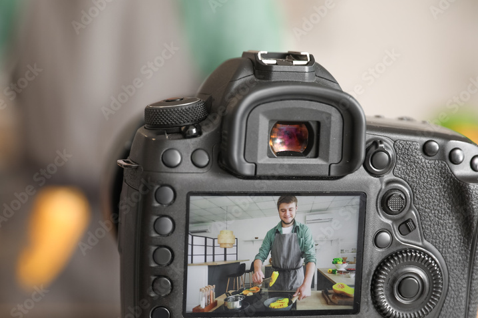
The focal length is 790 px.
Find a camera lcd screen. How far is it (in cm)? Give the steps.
Location: (273, 254)
Endpoints: (186, 261), (361, 247)
Size in pixels = √((361 - 186)² + (261 - 247)²) = 176 px
Physical size ≈ 6.5 cm
Depth = focal length · physical size / size in pixels = 790 · 6.5 / 176 = 29.2 cm
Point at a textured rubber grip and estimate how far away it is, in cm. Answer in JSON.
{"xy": [449, 234], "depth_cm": 31.2}
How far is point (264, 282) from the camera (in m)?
0.296
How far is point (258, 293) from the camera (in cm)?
29.6
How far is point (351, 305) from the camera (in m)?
0.304
